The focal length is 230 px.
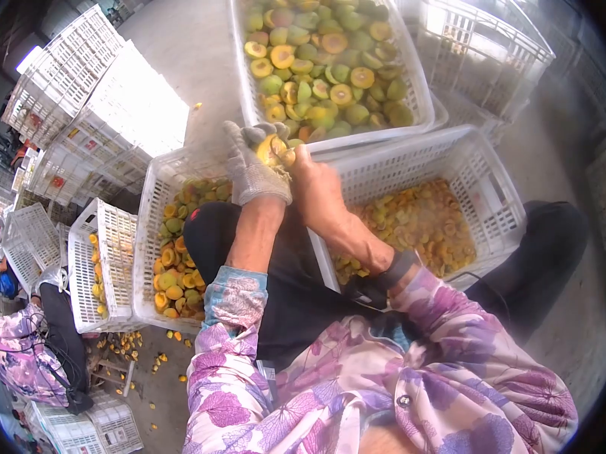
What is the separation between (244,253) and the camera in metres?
0.28

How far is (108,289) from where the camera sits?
21.14 inches

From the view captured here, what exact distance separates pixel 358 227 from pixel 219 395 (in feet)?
0.88

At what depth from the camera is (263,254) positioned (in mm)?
295

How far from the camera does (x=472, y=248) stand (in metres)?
0.59

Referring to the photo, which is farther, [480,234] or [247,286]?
[480,234]

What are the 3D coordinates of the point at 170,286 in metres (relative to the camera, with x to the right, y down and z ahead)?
(-0.366, 0.172, 0.561)

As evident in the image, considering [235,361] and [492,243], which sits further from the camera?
[492,243]

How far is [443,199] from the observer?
64.2 cm

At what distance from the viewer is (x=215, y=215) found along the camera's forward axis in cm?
32.4

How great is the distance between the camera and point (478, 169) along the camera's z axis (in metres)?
0.49

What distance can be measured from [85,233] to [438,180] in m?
1.44

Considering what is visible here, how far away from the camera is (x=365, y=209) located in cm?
68.4

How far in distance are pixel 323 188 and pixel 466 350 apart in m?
0.28

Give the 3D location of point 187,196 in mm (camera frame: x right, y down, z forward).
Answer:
(-369, -97, 677)

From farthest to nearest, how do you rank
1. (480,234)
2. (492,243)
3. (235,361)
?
(480,234), (492,243), (235,361)

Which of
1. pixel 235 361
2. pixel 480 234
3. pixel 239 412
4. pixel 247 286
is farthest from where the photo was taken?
pixel 480 234

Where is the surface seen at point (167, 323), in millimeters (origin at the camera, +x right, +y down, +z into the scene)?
(-372, 275, 527)

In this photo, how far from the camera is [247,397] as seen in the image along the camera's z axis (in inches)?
7.91

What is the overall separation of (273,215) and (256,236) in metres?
0.03

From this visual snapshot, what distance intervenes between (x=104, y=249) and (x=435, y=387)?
930 mm

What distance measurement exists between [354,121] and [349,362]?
0.44 m

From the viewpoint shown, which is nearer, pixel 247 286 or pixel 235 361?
pixel 235 361
